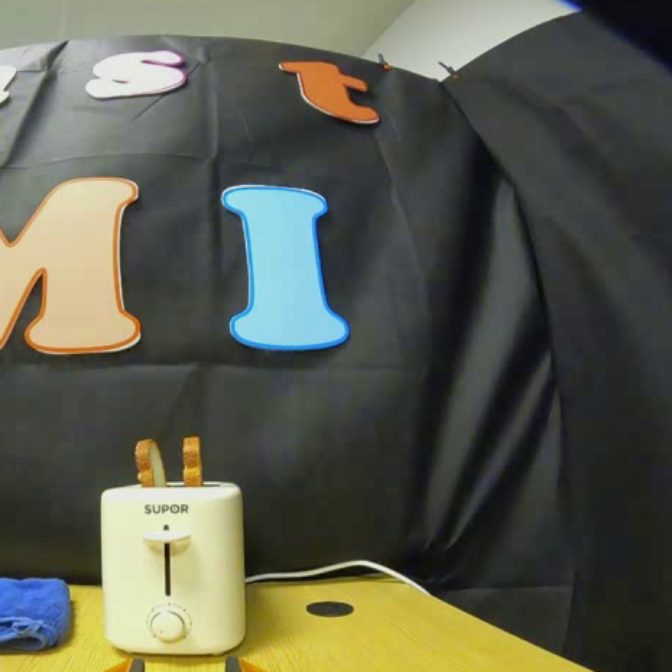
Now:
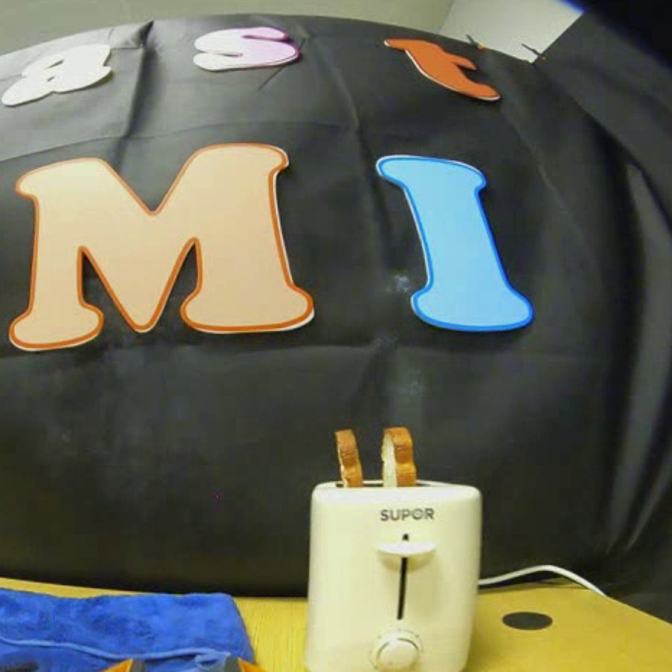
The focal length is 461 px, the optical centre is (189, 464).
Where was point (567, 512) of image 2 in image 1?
[379, 512]
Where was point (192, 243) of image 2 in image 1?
[41, 273]
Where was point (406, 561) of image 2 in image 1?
[168, 547]
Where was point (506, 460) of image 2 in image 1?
[313, 464]
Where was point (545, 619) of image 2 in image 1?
[347, 608]
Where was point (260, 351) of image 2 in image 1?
[93, 369]
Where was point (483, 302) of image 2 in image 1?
[298, 323]
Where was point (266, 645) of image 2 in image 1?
[89, 621]
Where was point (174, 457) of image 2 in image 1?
[15, 461]
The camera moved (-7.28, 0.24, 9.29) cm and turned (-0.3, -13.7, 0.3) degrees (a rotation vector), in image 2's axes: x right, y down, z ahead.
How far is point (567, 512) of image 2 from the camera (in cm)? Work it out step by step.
Same point in image 1: (379, 512)
Lens distortion: too large to triangulate
Depth by eye: about 45.2 cm
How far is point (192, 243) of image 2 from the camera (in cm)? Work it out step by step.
Same point in image 1: (41, 273)
Lens distortion: too large to triangulate
Depth by eye: about 52.0 cm
